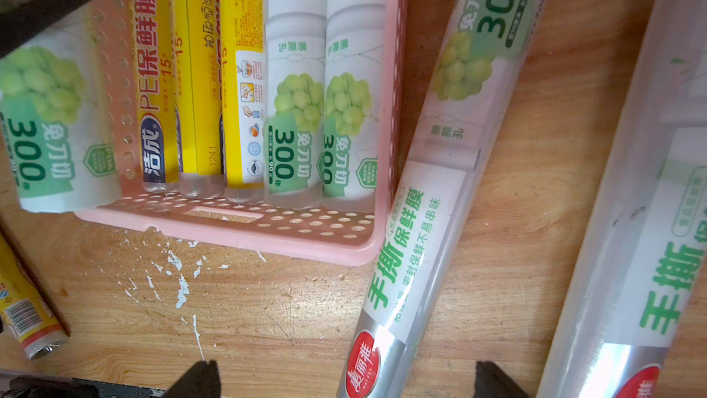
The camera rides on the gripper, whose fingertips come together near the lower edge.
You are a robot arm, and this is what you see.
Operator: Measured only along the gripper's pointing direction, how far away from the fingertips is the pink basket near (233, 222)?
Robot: About 4.3 inches along the axis.
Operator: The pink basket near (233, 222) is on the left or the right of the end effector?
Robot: Left.
